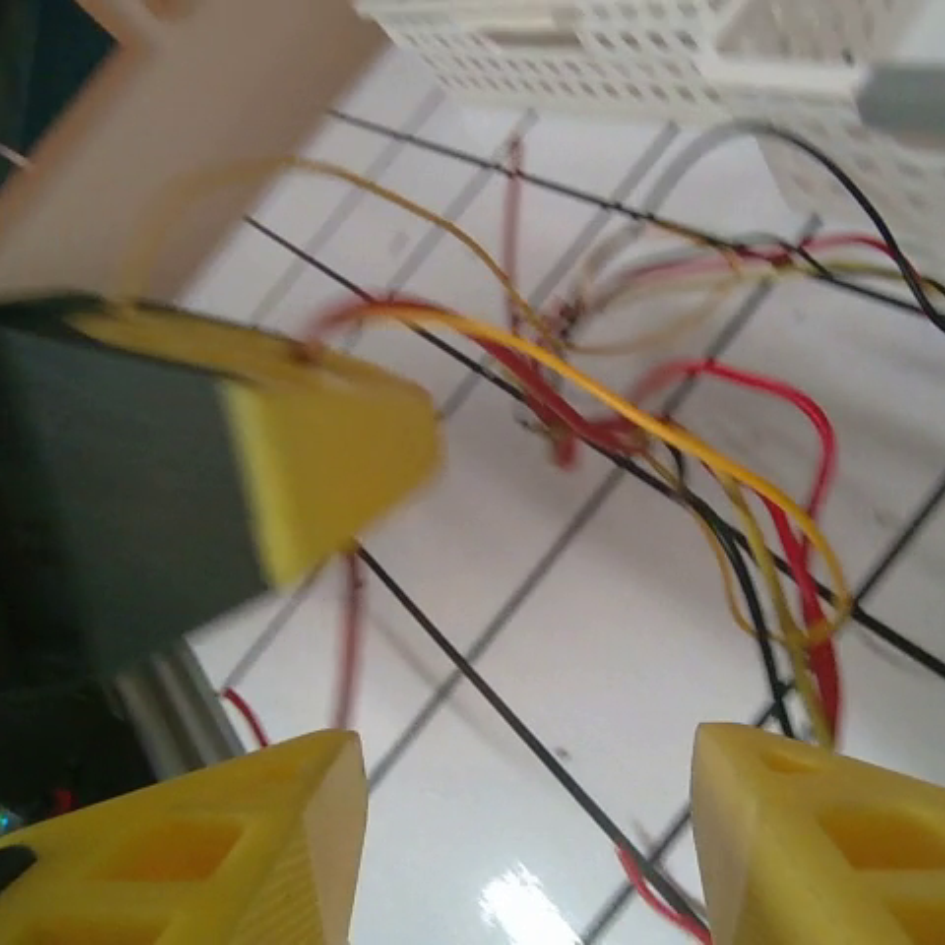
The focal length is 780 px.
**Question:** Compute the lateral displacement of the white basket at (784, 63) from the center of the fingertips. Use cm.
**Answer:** 7.9 centimeters to the right or so.

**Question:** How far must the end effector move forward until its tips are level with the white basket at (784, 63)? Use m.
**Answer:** 0.194 meters along the approach axis.

